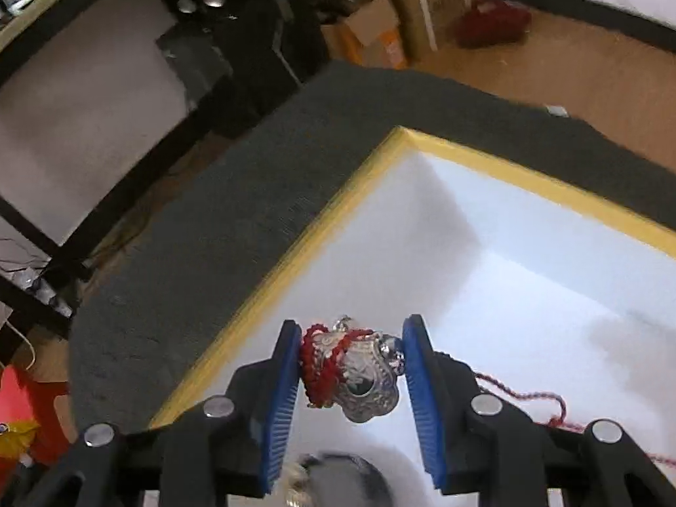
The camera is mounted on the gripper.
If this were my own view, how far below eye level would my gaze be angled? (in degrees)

53°

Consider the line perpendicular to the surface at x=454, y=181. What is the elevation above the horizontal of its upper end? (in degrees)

1°

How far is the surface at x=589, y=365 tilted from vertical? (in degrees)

88°

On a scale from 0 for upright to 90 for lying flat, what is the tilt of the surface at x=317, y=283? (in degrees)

2°

